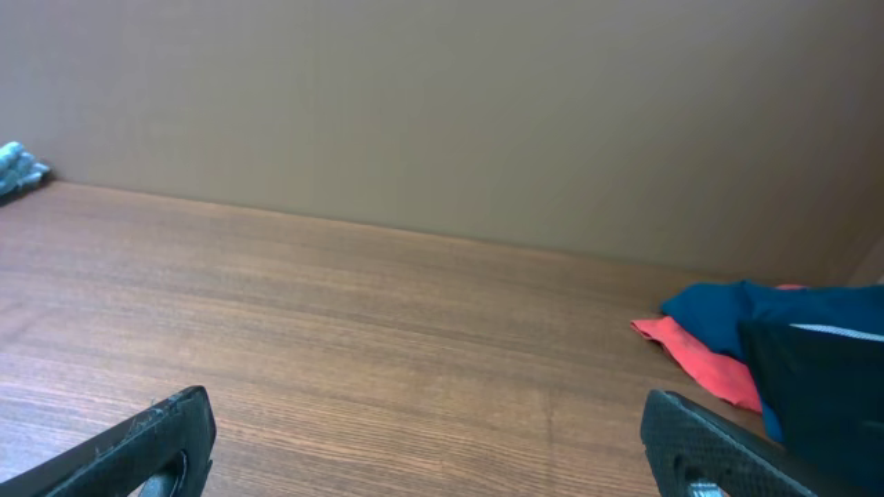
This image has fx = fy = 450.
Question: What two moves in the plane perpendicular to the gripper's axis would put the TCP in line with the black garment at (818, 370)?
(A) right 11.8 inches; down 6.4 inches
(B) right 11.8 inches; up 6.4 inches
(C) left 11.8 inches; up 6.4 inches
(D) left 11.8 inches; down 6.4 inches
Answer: A

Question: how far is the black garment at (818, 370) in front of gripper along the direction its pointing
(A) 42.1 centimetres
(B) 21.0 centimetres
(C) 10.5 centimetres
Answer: B

